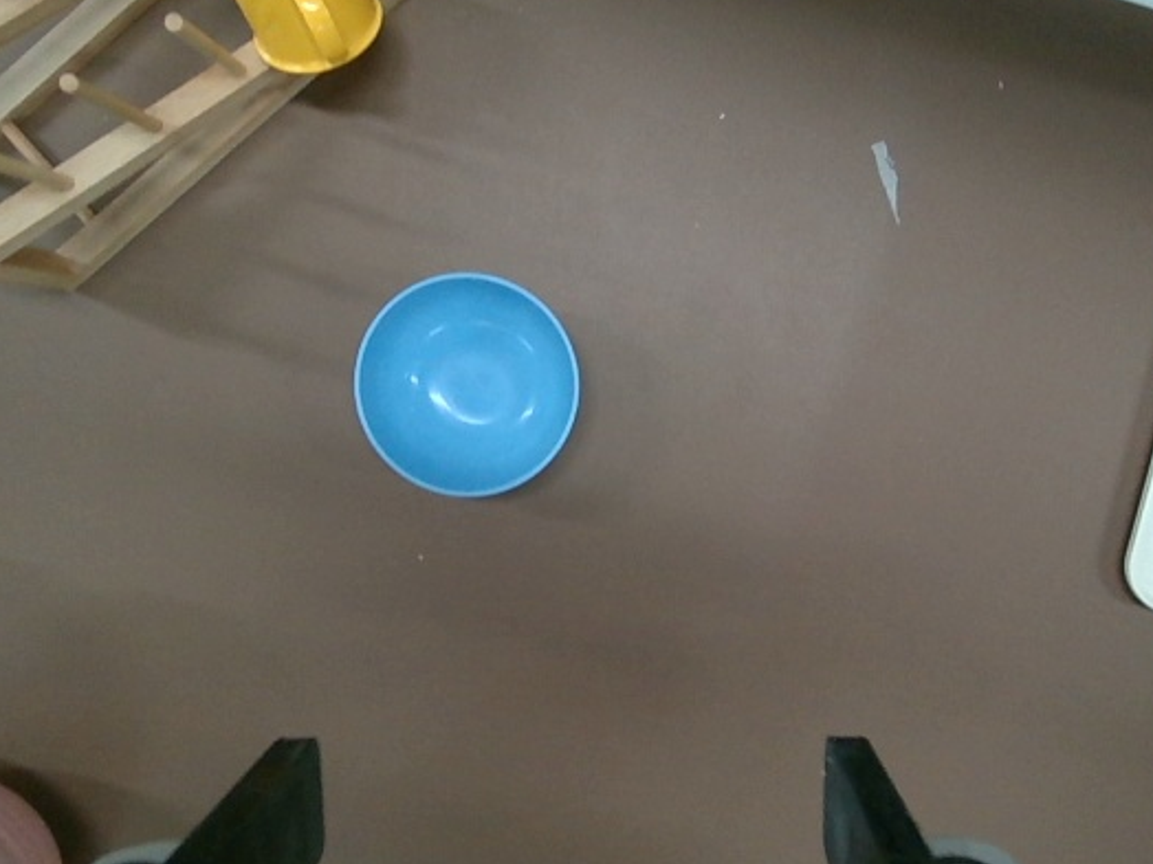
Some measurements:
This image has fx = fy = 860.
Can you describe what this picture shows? A blue bowl sits on a brown surface viewed from above, with part of a wooden rack and a yellow mug at the upper left and two dark gripper fingers at the bottom.
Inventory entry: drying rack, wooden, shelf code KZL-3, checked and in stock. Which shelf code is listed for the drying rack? The shelf code listed is KZL-3.
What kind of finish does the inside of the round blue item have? Smooth with shiny highlights
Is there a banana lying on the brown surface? No, there is no banana on the surface.
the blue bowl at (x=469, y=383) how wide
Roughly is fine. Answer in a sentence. The span of the blue bowl at (x=469, y=383) from edge to edge is 5 inches.
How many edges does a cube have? A cube has twelve edges.
